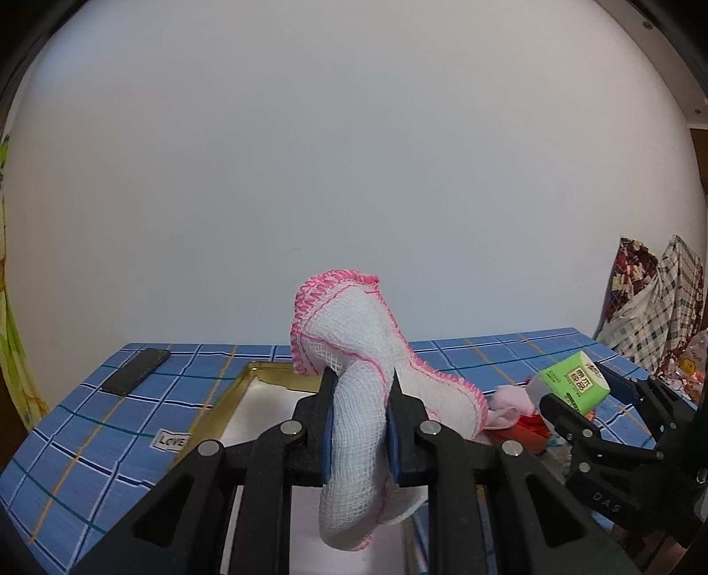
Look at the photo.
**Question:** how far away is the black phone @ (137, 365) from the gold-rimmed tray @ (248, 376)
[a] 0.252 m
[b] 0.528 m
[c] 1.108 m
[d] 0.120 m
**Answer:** a

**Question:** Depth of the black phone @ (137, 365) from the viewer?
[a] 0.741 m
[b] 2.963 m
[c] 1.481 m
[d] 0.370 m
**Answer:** d

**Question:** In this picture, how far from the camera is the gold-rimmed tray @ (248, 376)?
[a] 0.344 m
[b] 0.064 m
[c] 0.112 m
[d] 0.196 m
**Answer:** a

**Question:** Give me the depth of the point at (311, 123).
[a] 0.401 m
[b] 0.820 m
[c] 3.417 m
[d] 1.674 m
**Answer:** a

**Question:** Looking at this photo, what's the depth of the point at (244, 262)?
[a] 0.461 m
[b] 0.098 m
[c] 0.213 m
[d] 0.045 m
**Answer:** a

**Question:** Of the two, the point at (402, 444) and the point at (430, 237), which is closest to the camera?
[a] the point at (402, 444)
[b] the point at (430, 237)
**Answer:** a

